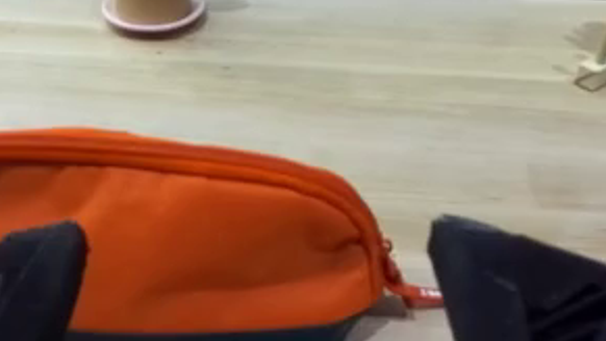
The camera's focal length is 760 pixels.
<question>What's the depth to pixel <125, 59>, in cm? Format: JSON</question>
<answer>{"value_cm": 54.3}</answer>
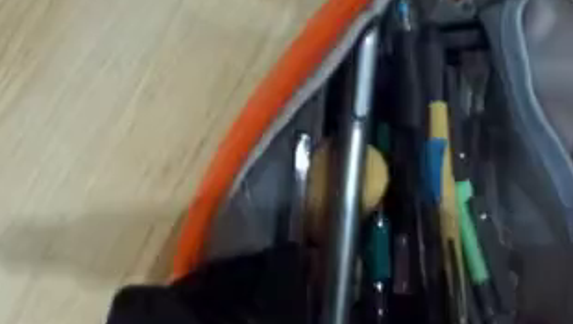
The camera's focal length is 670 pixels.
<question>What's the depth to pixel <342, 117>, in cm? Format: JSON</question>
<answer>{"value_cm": 23.3}</answer>
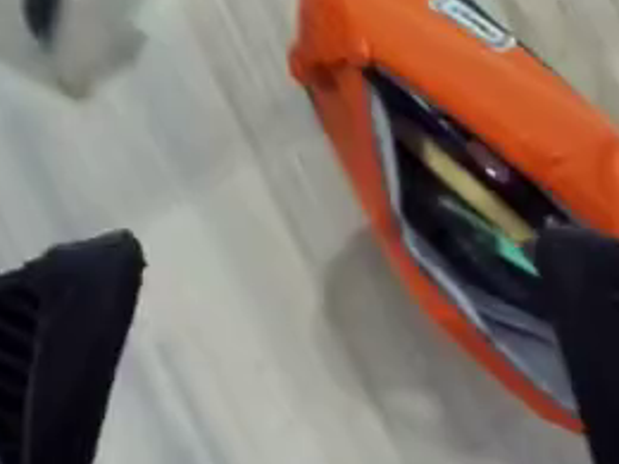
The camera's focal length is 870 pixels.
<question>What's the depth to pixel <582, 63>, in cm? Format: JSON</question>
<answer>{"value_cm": 38.8}</answer>
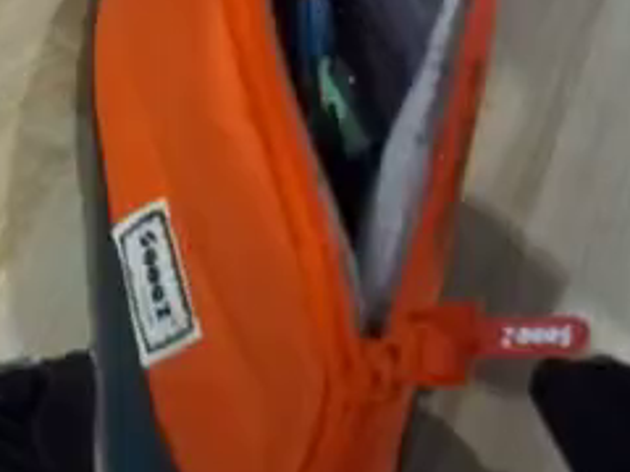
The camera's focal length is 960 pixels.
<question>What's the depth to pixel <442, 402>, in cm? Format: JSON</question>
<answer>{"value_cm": 29.4}</answer>
